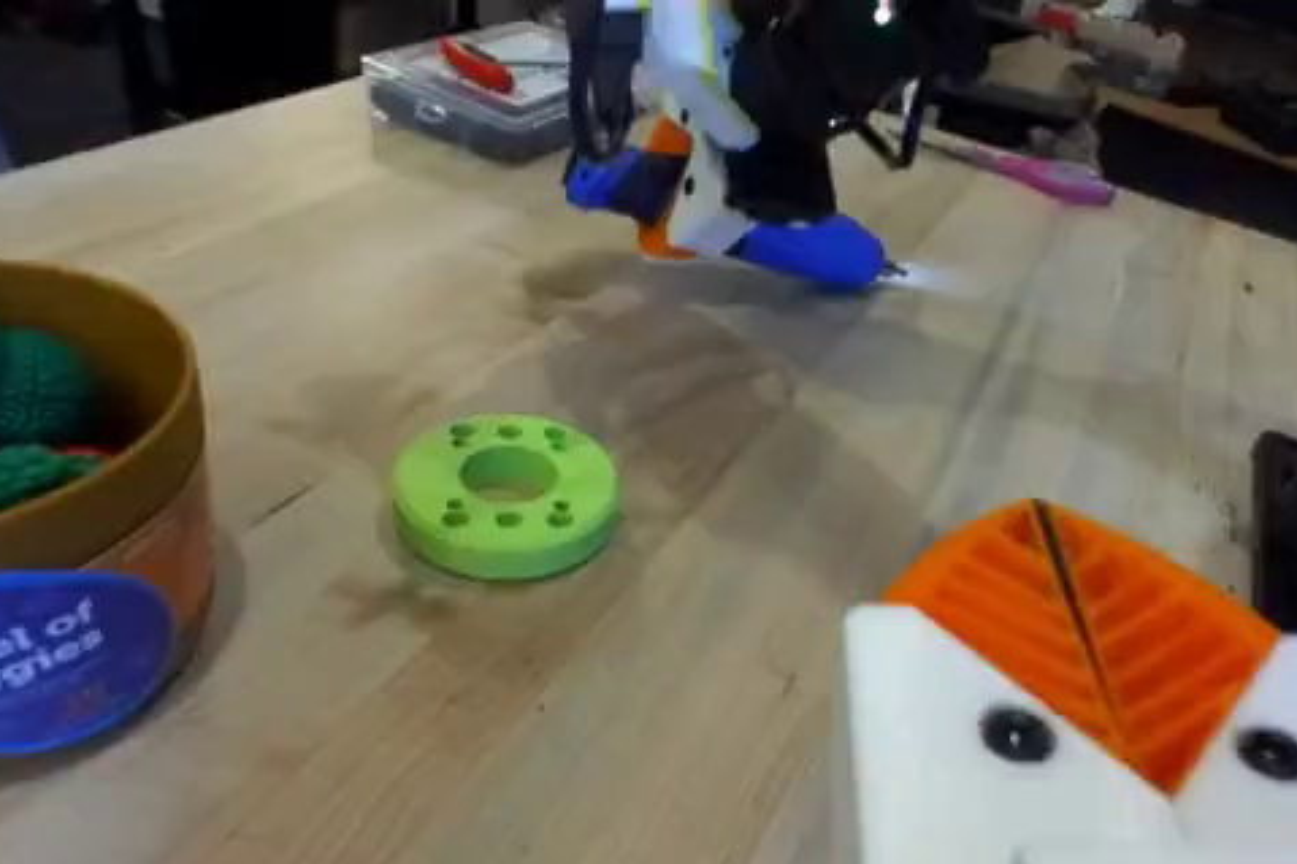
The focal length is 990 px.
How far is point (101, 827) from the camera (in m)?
0.275
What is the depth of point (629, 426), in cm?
47.3
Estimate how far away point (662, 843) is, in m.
0.304
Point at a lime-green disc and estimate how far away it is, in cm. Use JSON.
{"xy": [507, 478], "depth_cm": 41.2}
